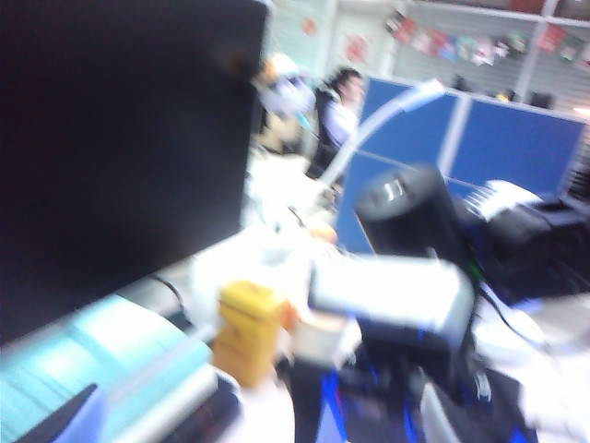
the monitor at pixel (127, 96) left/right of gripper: Left
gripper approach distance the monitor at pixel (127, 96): 31 centimeters
